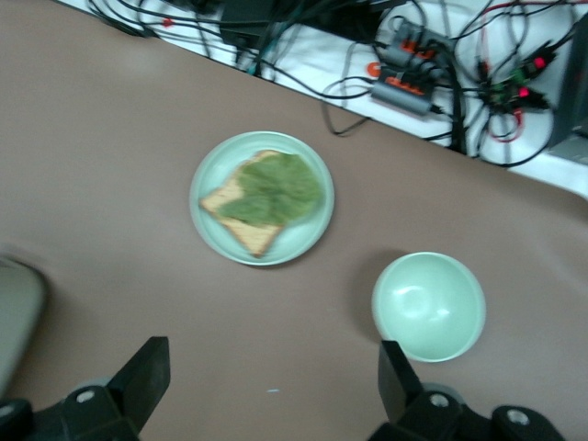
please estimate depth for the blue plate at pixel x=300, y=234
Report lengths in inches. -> 20.2 in
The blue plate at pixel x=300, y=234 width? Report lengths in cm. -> 20.9 cm
